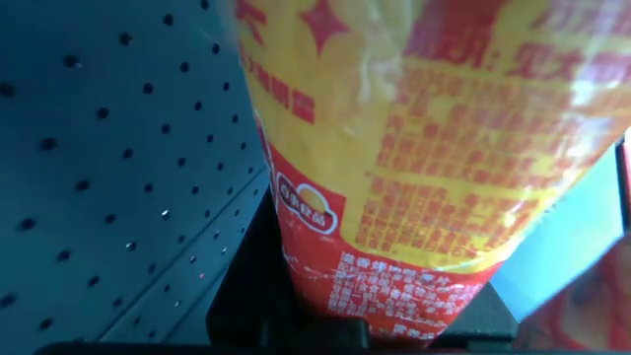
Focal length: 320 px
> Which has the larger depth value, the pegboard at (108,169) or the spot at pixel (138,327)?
The spot at pixel (138,327).
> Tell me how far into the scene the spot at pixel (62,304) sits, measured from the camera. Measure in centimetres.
About 15.4 cm.
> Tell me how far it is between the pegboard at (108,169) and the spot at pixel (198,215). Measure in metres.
About 0.073 m.
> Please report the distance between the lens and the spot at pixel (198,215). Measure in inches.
About 8.5 in.
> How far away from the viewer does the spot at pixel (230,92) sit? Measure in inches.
About 8.0 in.
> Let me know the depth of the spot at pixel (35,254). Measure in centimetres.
About 13.7 cm.
